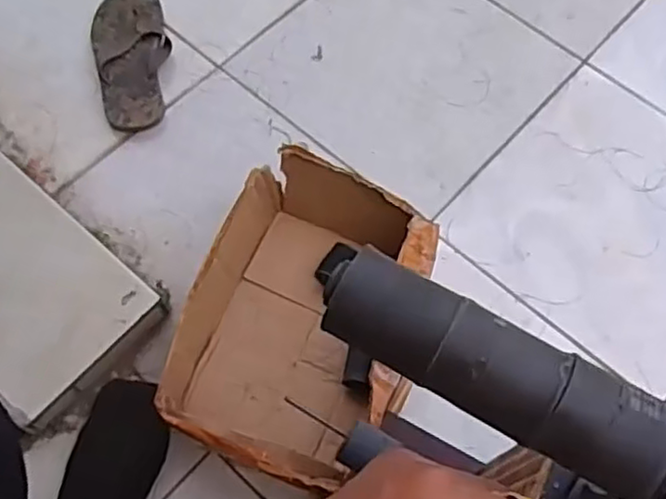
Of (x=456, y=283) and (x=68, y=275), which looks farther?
(x=456, y=283)

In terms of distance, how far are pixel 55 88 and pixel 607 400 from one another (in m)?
0.94

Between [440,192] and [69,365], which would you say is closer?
[69,365]

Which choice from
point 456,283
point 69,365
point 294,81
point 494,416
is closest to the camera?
point 494,416

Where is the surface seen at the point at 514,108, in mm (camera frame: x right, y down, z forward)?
(265, -206, 1008)

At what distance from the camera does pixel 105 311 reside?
0.80 meters

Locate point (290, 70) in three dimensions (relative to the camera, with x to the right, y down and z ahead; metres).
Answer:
(-0.064, -0.268, 1.026)

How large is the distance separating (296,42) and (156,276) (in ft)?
1.41

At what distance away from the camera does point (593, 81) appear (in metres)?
1.04

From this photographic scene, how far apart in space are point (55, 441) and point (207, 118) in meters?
0.48

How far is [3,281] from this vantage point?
2.549 feet

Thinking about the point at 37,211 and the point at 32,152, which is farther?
the point at 32,152

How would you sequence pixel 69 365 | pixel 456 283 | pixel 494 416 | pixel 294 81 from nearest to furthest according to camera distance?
pixel 494 416 → pixel 69 365 → pixel 456 283 → pixel 294 81

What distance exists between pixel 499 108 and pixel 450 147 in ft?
0.34

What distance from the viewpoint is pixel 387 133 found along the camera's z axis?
0.98 metres

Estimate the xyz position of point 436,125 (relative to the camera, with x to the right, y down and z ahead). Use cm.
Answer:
(14.7, -17.7, 98.3)

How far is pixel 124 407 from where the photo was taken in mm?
801

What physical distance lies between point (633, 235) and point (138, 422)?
0.68 m

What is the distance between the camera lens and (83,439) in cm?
78.4

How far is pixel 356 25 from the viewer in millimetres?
1057

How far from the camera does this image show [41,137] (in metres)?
0.96

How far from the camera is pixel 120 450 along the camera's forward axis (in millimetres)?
783

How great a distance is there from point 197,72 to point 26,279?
0.40 m
